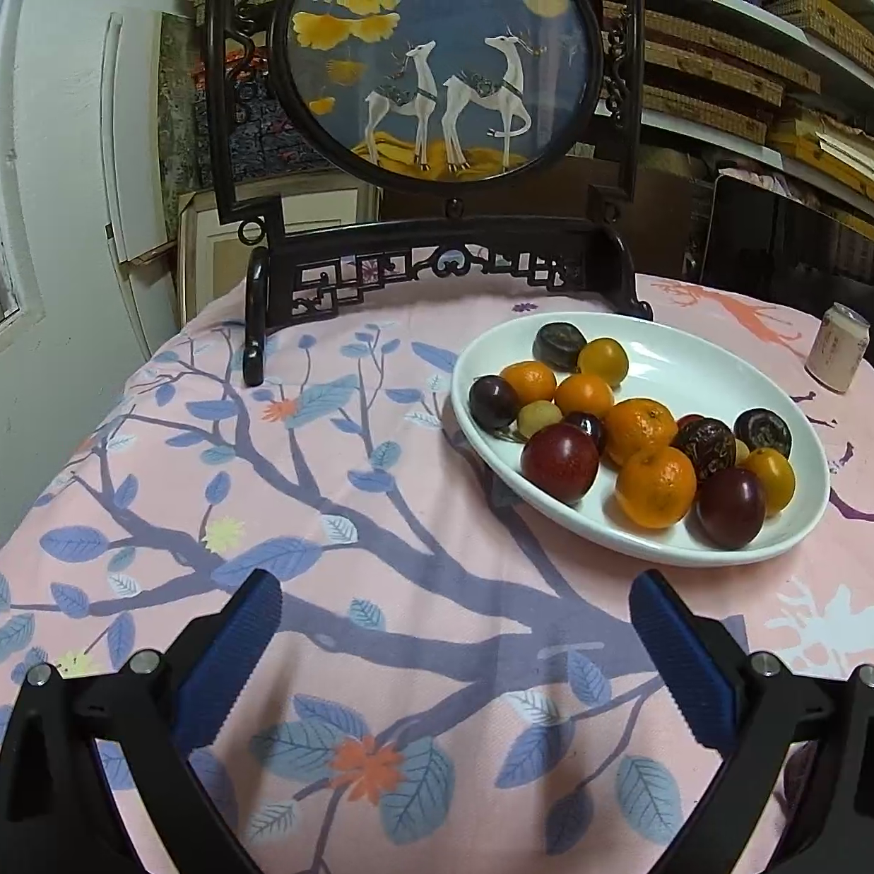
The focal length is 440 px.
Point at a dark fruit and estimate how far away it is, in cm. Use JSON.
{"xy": [561, 457], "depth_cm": 19.1}
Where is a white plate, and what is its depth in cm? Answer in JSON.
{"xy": [683, 371], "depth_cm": 31.8}
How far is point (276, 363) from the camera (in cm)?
33.6
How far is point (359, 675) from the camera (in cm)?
15.2
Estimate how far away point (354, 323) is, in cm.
36.8
